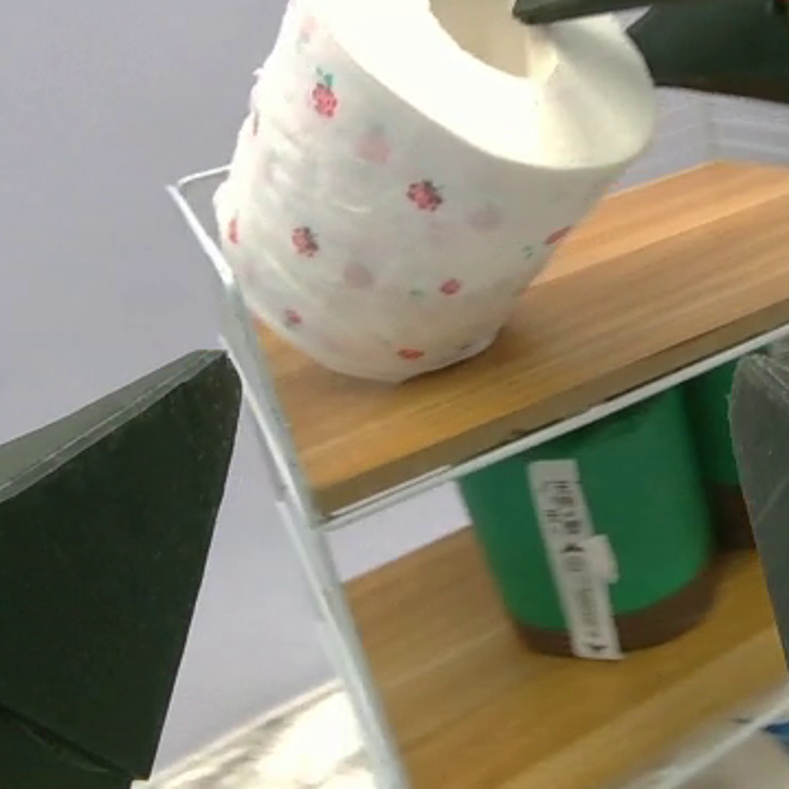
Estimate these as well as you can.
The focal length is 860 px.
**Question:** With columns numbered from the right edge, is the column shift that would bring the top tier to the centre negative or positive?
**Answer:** positive

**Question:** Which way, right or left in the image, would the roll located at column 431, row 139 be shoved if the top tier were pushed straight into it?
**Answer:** left

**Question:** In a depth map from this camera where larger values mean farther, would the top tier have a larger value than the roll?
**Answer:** yes

